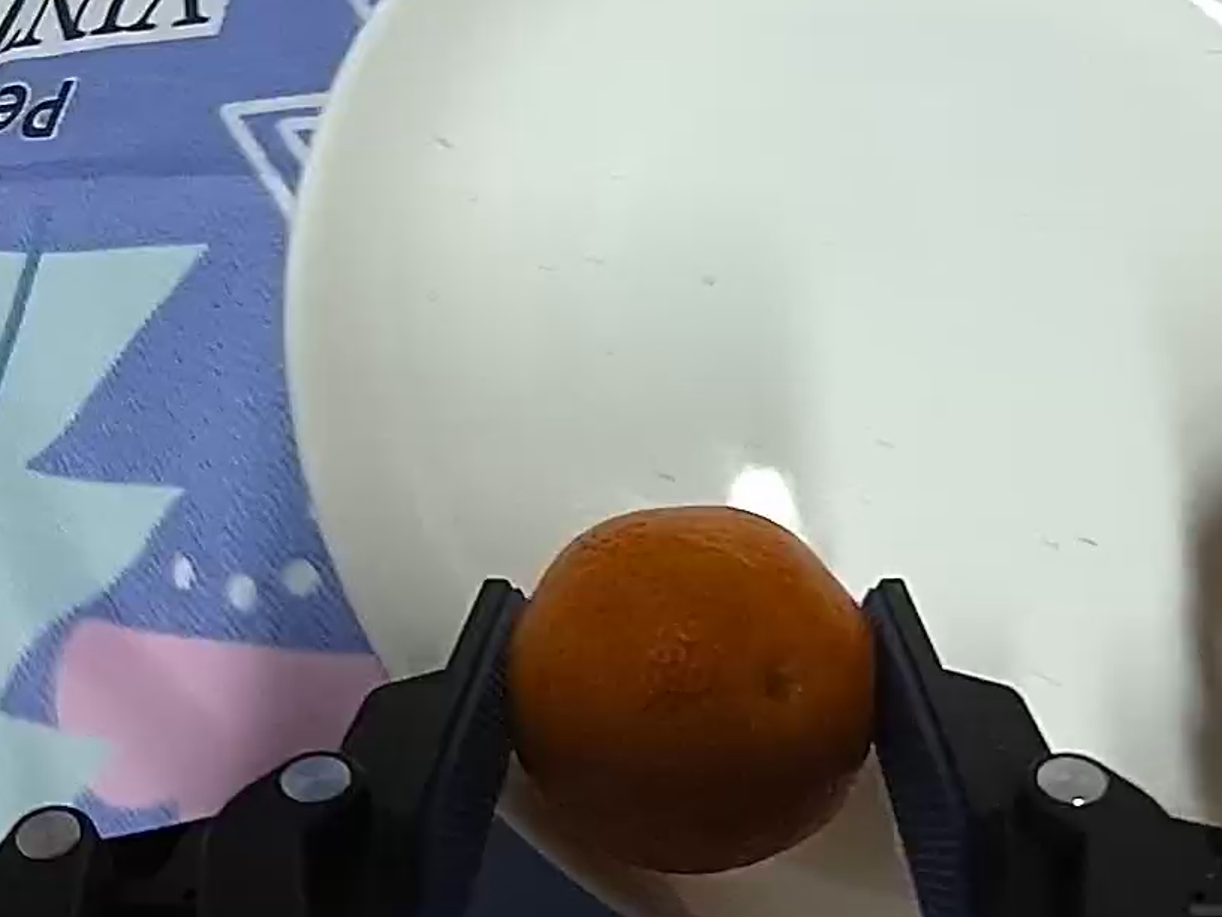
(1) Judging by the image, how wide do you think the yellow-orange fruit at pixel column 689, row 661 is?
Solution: roughly 4.1 cm
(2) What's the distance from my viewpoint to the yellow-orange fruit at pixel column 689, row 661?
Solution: roughly 9.1 cm
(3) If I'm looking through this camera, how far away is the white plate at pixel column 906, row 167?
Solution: roughly 17.7 cm
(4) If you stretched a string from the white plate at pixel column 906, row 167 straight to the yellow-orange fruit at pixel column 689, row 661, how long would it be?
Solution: roughly 12.0 cm
